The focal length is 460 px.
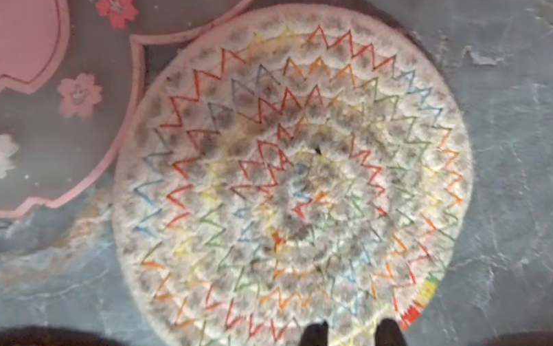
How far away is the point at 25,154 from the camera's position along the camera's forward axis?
13.5 cm

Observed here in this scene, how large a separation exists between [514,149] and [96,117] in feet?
0.43

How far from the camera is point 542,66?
0.14m

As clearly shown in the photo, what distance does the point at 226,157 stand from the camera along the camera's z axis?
0.14 meters

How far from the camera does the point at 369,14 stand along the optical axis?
13.6 centimetres

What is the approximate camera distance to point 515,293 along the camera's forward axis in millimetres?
162

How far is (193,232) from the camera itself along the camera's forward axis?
0.472ft

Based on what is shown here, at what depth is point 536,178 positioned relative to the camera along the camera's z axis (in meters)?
0.15

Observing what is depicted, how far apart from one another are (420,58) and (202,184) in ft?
0.24

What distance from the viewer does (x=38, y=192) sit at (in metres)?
0.14

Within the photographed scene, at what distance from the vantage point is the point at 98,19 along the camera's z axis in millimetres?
130

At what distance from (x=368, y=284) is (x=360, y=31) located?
7.4 cm

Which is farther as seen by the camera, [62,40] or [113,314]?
[113,314]

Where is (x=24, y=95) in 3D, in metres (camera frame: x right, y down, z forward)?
(-0.064, -0.020, 0.132)

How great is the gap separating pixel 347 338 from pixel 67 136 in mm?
99

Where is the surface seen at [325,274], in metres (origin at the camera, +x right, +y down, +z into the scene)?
(0.016, 0.028, 0.150)

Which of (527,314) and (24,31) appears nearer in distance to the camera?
(24,31)

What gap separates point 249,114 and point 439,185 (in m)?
0.07

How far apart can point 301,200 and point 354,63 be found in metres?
0.04

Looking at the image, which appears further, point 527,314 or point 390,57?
point 527,314

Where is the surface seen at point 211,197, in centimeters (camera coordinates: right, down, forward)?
(-1.7, 0.5, 14.2)
